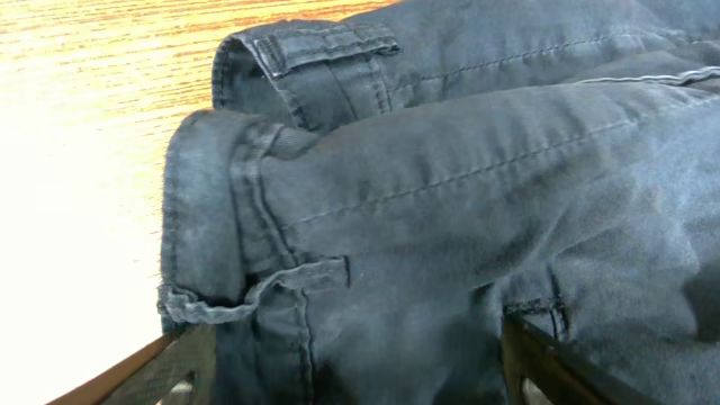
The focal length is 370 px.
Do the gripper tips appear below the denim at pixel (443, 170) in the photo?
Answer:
Yes.
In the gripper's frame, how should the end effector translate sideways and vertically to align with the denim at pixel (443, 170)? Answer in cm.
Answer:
The gripper should go 2.8 cm right and 2.9 cm up.
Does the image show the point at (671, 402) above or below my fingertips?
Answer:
The point at (671, 402) appears below the fingertips in the image.
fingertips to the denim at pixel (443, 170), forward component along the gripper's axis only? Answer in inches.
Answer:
Looks like 1.7 in.
